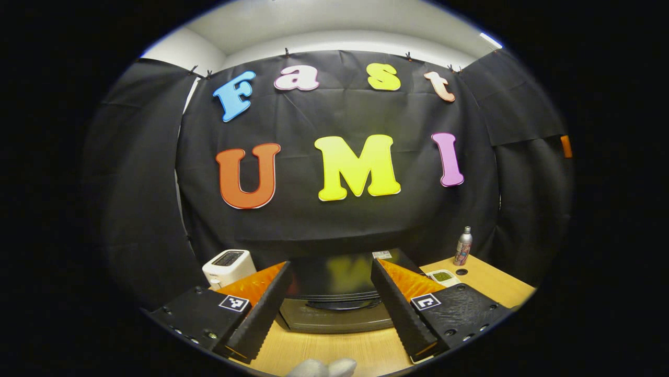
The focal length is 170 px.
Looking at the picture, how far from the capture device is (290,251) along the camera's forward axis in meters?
0.588

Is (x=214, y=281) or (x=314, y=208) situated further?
(x=314, y=208)

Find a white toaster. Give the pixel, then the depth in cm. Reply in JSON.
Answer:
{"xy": [228, 266], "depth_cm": 37.1}

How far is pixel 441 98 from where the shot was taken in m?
0.628

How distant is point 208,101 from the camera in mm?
564

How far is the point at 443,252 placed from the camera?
0.626m

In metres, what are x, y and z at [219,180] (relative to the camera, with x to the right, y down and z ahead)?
(-0.474, -0.054, 0.585)

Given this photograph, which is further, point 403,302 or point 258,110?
point 258,110

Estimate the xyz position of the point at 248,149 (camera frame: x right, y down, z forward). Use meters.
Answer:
(-0.351, -0.201, 0.607)

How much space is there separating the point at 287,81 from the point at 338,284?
90.1 centimetres

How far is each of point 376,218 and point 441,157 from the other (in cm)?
43.7

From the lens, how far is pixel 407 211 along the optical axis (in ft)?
2.022

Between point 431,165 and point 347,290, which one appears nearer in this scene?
point 347,290

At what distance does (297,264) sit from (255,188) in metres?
0.390

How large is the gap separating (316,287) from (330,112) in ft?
2.281

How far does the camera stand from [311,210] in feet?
1.995

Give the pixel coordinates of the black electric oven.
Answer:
(334, 314)

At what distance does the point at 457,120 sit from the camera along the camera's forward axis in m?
0.604

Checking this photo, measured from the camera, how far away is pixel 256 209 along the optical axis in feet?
1.943

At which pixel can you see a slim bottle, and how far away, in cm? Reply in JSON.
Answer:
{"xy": [463, 246], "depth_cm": 43.3}
